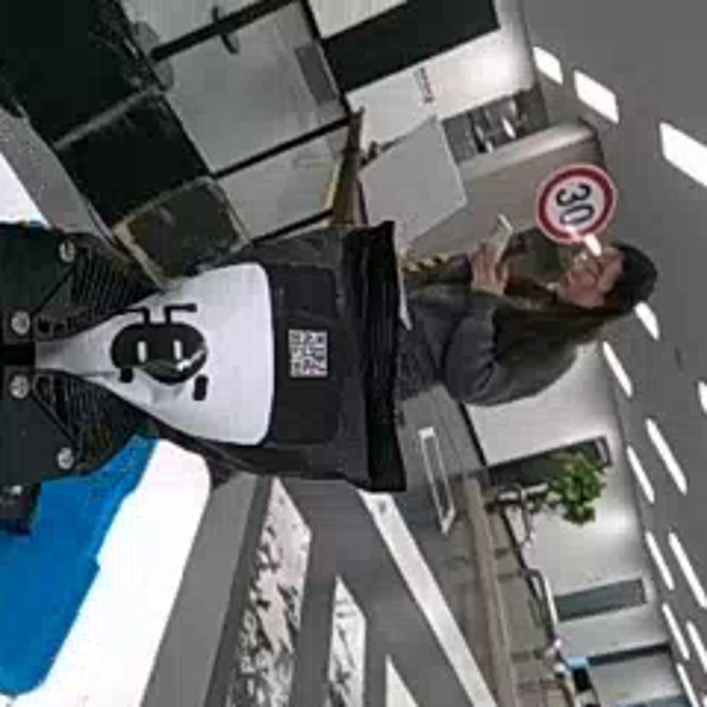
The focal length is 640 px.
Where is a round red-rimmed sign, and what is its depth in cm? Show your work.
Position in the image: (575, 201)
Opposite edges: (537, 204), (614, 204)
Size in the image = 614 - 537 = 77 px
Actual size ≈ 42.5 cm
Depth = focal length × actual size / size in the image = 640 × 42.5 / 77 = 353.2 cm
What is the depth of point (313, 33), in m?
7.052
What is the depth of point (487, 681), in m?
5.965
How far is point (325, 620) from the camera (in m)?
2.946
